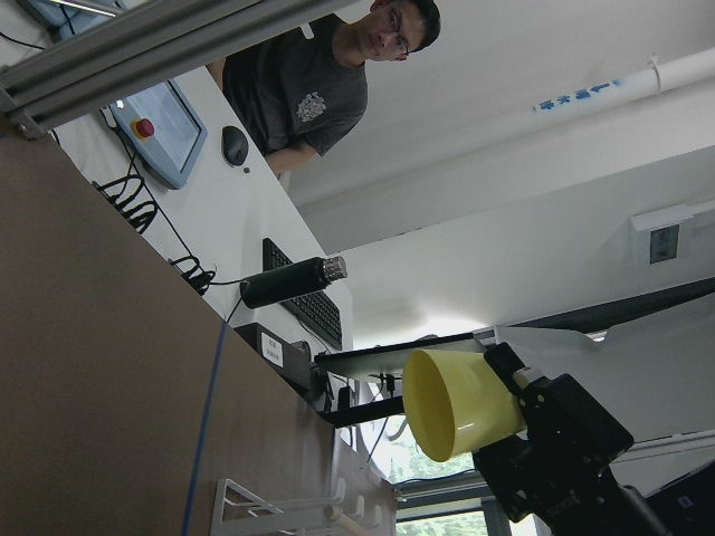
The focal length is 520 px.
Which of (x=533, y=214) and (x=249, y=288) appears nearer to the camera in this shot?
(x=249, y=288)

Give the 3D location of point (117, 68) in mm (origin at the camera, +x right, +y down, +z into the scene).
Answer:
(-223, -188, 482)

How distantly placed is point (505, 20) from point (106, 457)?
2473 mm

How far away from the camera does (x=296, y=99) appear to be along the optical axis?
1.67 m

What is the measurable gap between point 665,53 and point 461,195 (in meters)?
1.23

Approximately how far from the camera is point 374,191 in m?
2.63

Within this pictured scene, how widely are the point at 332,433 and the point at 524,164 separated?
5.707ft

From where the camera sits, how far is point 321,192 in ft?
8.65

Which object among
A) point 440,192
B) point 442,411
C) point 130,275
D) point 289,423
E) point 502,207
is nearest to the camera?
point 442,411

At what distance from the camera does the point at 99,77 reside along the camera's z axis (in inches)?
19.21

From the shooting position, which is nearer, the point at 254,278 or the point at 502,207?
the point at 254,278

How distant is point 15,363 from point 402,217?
2095mm

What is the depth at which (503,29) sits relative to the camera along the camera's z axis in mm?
2415

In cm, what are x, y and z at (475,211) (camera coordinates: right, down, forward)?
(52.4, -26.6, 232.3)

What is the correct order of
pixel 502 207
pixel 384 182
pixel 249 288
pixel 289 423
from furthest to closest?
1. pixel 384 182
2. pixel 502 207
3. pixel 249 288
4. pixel 289 423

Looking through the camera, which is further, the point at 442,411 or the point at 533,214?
the point at 533,214

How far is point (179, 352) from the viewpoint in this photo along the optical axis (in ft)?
2.26

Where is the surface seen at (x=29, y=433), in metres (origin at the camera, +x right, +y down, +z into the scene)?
(-0.292, 0.145, 0.459)

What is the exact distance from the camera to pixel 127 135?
82.8 cm

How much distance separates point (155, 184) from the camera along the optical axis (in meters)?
0.92

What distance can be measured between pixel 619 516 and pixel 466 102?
8.447 feet

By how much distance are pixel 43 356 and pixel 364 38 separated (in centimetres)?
139.3

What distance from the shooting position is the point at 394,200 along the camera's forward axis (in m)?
2.55
